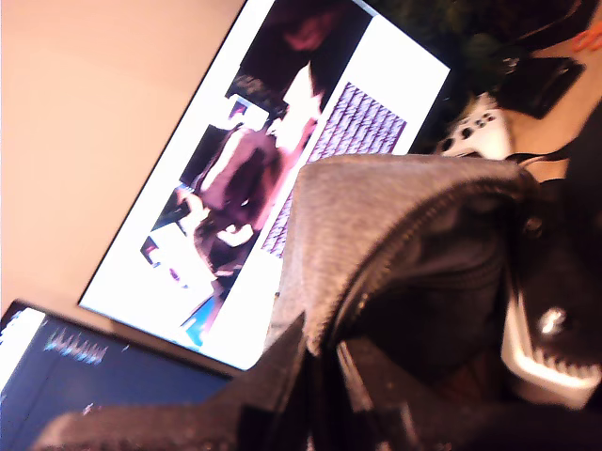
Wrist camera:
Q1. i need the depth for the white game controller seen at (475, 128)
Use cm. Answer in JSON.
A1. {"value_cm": 66.1}

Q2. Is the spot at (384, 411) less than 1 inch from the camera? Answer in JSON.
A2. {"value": false}

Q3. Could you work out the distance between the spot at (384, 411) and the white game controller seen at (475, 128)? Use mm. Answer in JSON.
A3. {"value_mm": 667}

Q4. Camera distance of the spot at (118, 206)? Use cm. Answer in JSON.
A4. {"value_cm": 59.3}

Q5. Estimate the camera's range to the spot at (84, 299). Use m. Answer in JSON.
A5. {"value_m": 0.516}

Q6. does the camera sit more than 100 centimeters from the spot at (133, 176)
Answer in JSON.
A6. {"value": false}

